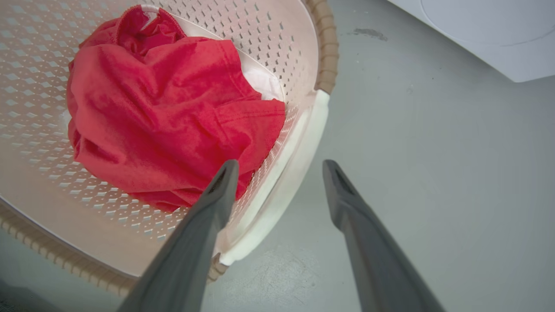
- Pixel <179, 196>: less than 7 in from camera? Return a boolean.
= false
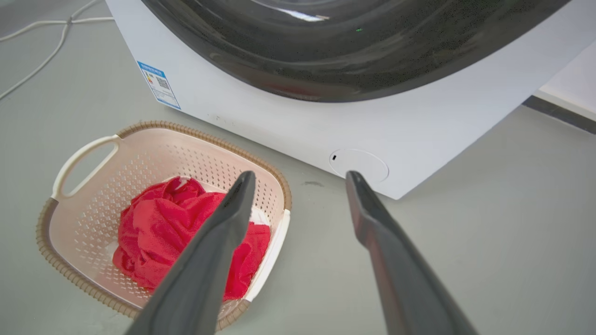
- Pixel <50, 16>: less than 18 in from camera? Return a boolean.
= false
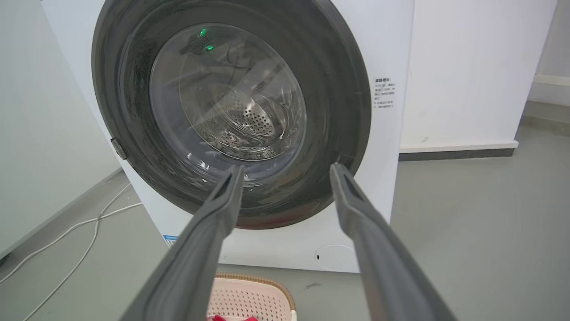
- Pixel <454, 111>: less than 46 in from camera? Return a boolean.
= true
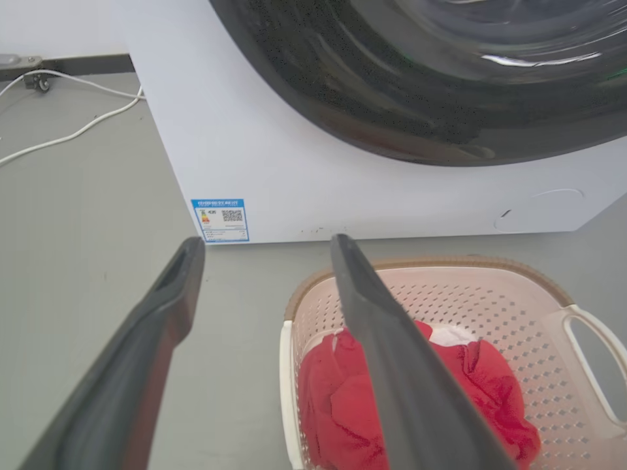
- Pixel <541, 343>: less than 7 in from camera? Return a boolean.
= false
